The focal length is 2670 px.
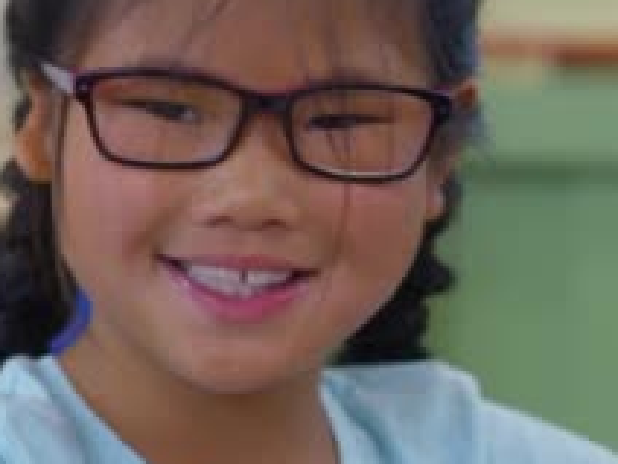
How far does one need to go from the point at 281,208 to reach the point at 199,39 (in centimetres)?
6

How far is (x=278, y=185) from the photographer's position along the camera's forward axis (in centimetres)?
91

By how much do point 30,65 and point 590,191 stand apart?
0.88 meters

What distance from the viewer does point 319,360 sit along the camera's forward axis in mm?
981

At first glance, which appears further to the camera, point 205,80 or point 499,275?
point 499,275

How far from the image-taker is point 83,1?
0.96 meters

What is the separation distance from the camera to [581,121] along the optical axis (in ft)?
5.84

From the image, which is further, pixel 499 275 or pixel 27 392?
pixel 499 275

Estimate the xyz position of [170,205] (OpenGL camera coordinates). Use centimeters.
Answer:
(-5, 1, -91)

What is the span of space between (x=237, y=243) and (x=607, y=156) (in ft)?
2.92

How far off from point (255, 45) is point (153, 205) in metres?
0.06

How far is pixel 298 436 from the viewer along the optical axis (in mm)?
1044

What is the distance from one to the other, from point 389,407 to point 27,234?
6.5 inches

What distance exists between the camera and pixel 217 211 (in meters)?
0.90

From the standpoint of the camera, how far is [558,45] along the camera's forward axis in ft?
8.14

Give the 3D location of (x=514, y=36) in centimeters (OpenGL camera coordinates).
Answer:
(19, 19, -252)

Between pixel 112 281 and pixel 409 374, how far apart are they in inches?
8.9

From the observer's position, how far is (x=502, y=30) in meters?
2.62

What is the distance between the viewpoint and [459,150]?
3.31ft

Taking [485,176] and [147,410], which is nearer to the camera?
[147,410]

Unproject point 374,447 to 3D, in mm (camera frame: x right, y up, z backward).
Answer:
(27, -88, -1086)
